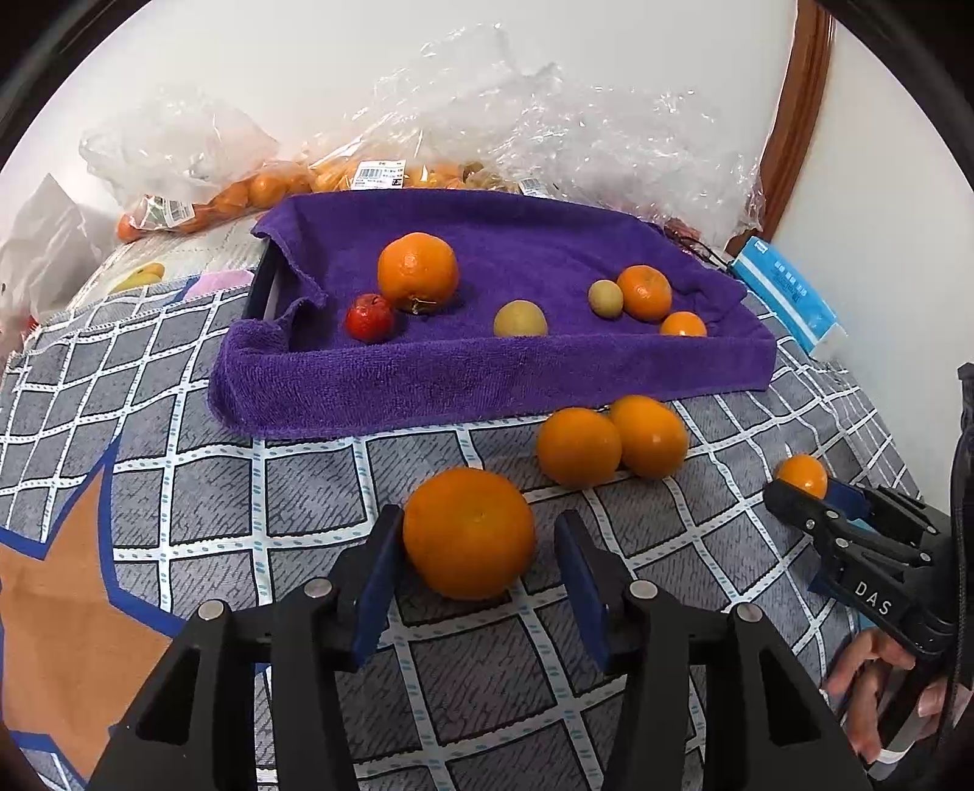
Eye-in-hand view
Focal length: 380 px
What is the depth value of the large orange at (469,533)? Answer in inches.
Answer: 3.8 in
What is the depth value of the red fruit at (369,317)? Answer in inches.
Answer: 6.4 in
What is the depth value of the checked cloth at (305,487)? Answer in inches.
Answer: 4.8 in
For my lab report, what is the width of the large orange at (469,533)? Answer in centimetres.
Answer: 3.8 cm
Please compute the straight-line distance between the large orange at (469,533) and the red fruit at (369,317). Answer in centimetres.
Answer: 11.2 cm
